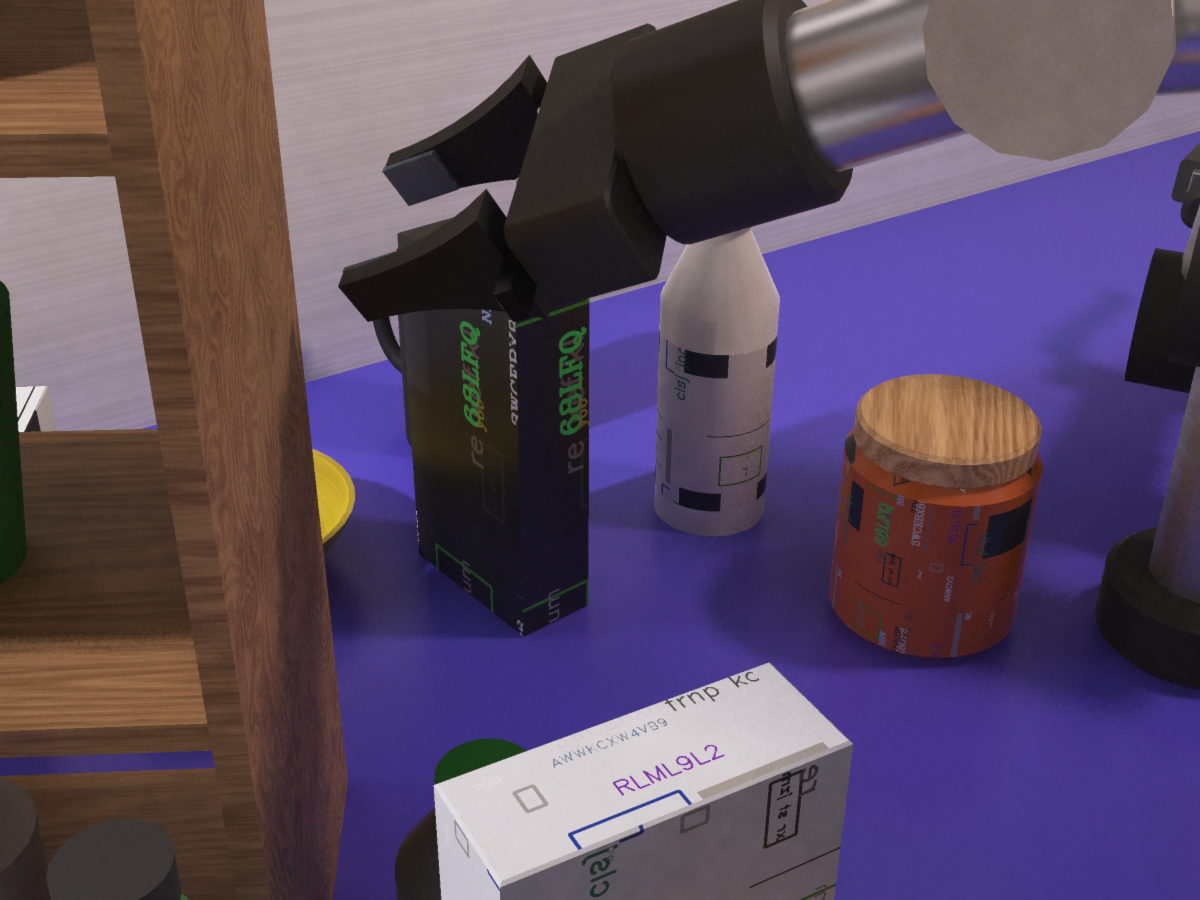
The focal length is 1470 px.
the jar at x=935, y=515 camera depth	615 millimeters
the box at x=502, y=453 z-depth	632 millimeters
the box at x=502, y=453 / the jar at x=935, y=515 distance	185 millimeters
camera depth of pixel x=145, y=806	565 millimeters
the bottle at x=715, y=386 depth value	700 millimeters
